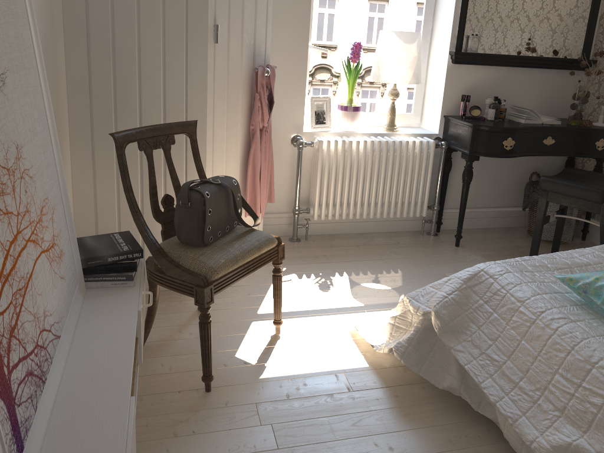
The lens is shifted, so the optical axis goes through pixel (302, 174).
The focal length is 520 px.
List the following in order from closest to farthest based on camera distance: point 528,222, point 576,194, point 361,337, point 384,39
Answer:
point 361,337, point 576,194, point 384,39, point 528,222

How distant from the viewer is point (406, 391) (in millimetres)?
1976

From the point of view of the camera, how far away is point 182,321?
236 centimetres

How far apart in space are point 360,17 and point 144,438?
274 centimetres

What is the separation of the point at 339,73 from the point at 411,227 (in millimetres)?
1186

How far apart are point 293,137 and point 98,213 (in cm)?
129

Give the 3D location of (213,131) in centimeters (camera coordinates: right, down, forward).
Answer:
(-43, -21, 253)

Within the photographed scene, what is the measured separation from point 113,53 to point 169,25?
10.8 inches

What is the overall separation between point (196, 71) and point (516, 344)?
1.72 m

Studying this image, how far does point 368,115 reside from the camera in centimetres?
363

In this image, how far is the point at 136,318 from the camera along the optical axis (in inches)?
60.5

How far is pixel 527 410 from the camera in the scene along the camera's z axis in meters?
1.53

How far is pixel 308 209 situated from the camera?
332cm

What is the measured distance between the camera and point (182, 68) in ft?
7.80

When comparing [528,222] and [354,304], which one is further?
[528,222]

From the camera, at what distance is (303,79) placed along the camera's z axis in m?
3.20

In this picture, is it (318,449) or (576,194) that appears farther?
(576,194)

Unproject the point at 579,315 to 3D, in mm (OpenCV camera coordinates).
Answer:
(854, 434, 1601)

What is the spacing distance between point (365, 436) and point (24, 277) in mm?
1218

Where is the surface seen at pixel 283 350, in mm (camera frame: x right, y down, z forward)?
(-78, 740, 2189)

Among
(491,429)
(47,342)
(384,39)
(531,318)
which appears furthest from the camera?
(384,39)

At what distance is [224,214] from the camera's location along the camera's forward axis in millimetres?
2047

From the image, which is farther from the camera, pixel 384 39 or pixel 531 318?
pixel 384 39
